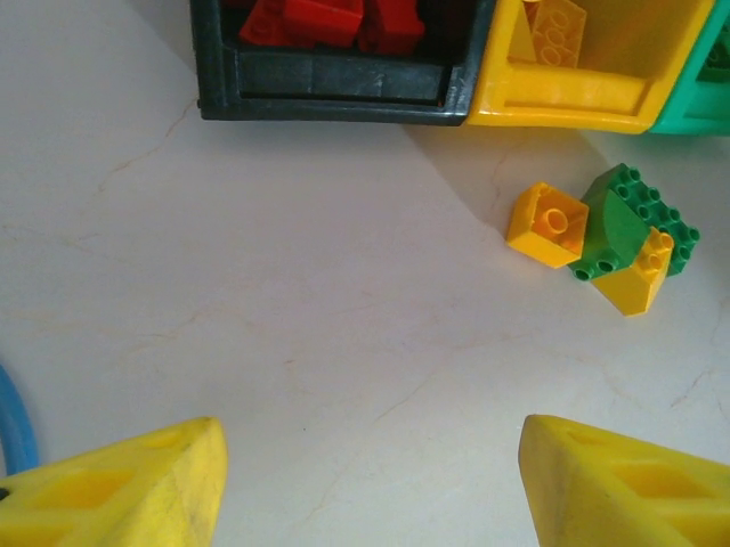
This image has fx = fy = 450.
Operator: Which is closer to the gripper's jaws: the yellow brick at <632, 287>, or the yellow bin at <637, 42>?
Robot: I'd say the yellow brick.
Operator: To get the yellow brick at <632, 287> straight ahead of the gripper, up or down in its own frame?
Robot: Go down.
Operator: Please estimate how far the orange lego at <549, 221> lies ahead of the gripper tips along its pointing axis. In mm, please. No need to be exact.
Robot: 151 mm in the pointing direction.
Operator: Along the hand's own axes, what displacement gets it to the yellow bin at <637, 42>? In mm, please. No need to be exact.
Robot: Go 147 mm to the right, 80 mm up and 209 mm forward.
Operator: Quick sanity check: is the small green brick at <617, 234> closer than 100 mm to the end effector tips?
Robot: No
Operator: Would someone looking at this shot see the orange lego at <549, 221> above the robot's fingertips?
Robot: Yes.
